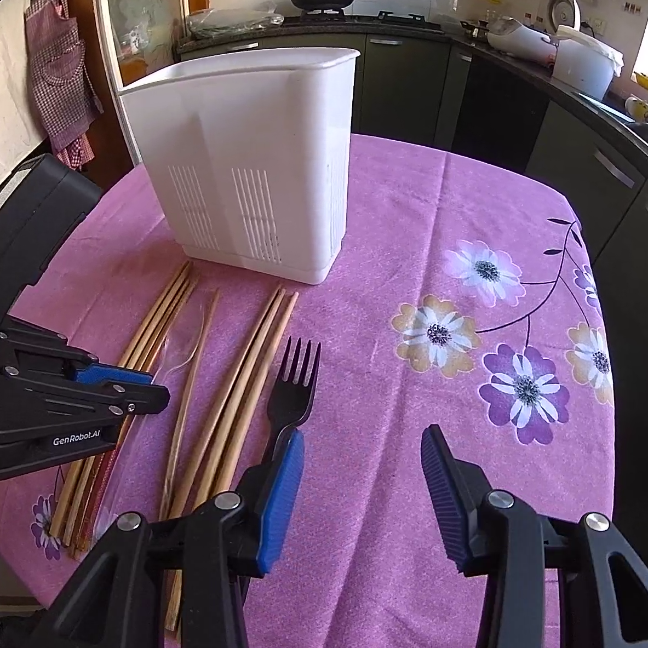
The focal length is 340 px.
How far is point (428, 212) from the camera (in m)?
0.295
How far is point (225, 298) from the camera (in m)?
0.234
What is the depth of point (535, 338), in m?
0.230
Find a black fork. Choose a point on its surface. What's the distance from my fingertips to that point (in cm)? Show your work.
Where the fingertips would meet: at (360, 448), depth ≈ 12.9 cm
Black fork: at (292, 395), depth ≈ 19.7 cm
Forward = object depth - fingertip depth = 19.7 - 12.9 = 6.8 cm
Right of the fingertips ≈ -4.0 cm
Down from the fingertips ≈ -1.3 cm
Total distance = √(forward² + right² + down²) = √(6.8² + (-4.0)² + (-1.3)²) = 8.0 cm
